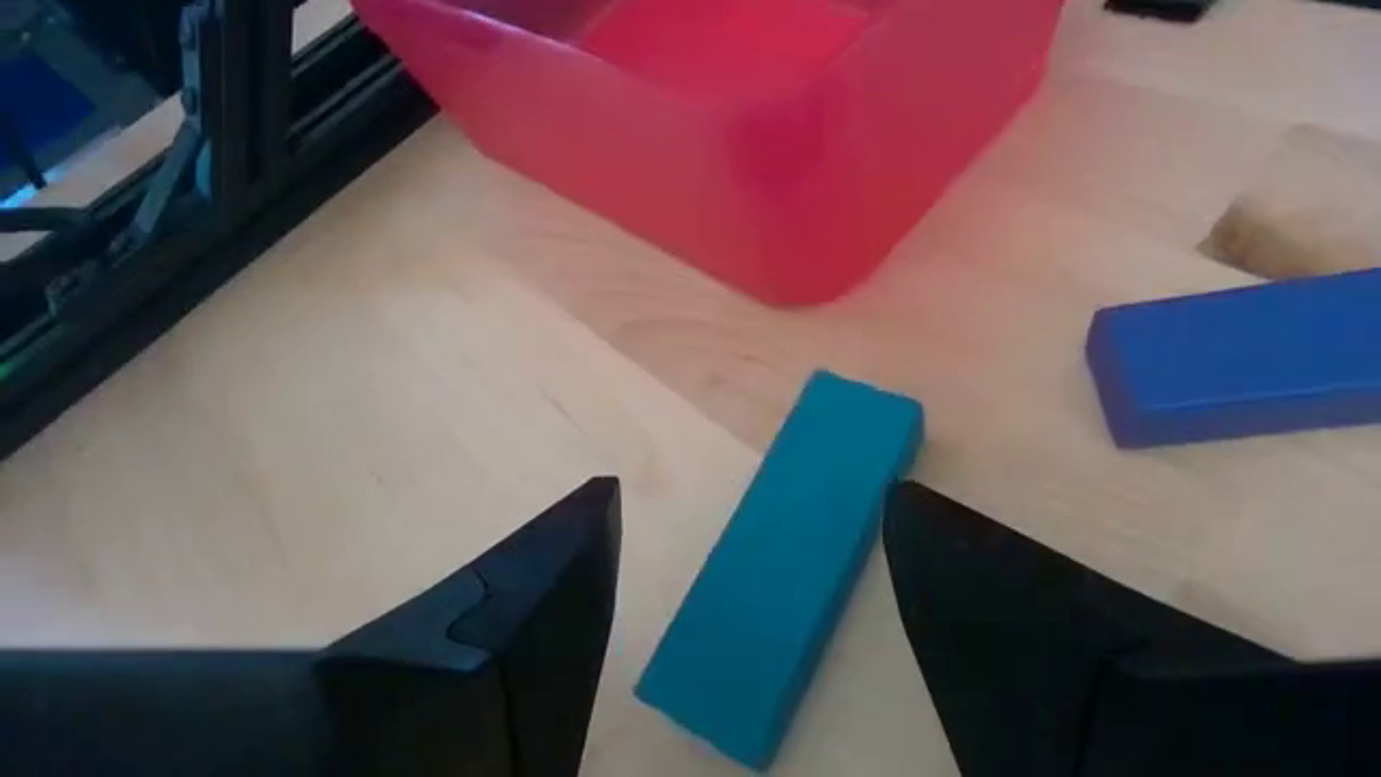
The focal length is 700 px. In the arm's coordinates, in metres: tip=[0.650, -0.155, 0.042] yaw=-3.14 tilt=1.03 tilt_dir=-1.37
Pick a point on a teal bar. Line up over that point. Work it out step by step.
Teal bar: at (782, 566)
Spot straight below the gripper: (788, 568)
Offset right in the picture ≈ -0.002 m
Offset up in the picture ≈ 0.001 m
Picture right, in the arm's axes = (cos(yaw), sin(yaw)) = (cos(-3.14), sin(-3.14)) = (-1.000, -0.002)
Picture up, in the arm's axes = (-sin(yaw), cos(yaw)) = (0.002, -1.000)
Move = offset right * picture right + offset up * picture up = -0.002 * (-1.000, -0.002) + 0.001 * (0.002, -1.000) = (0.002, -0.001) m
Goal = tip + move = (0.650, -0.155) + (0.002, -0.001) = (0.652, -0.156) m
Length of the move = sqrt(0.002^2 + (-0.001)^2) = 0.002 m
Lined up to begin with (within 0.02 m)? 0.002 < 0.02, so yes
